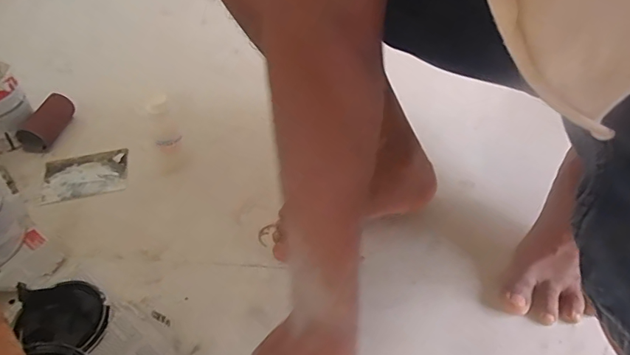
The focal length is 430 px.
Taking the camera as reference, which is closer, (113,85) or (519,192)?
(519,192)

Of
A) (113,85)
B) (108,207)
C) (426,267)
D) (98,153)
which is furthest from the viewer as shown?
(113,85)

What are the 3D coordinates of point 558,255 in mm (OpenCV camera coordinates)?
(262, 85, 481)

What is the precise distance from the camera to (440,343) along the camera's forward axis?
1.493 feet

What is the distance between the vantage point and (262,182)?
24.17 inches

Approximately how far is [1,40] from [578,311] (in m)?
1.255

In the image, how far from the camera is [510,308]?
0.474m

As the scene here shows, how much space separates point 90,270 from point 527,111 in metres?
0.662

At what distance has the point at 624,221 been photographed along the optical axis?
0.214 m

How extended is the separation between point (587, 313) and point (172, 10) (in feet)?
3.357

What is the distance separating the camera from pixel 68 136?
0.687 metres

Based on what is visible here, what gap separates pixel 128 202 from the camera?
58.5 cm

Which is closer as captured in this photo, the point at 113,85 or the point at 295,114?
the point at 295,114

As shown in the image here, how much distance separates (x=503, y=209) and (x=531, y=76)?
500 mm

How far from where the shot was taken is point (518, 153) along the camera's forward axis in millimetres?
694

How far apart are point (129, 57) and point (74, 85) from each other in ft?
0.448

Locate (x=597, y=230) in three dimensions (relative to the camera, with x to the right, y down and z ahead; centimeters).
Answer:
(14.1, 2.7, 22.4)

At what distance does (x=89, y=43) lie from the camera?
0.919 m

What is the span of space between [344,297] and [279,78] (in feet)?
0.565

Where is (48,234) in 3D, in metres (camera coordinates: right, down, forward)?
(-0.342, 0.073, 0.536)

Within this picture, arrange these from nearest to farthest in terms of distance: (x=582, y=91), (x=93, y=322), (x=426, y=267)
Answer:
(x=582, y=91), (x=93, y=322), (x=426, y=267)

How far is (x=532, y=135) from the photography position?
0.691 meters

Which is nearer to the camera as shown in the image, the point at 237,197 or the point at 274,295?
the point at 274,295
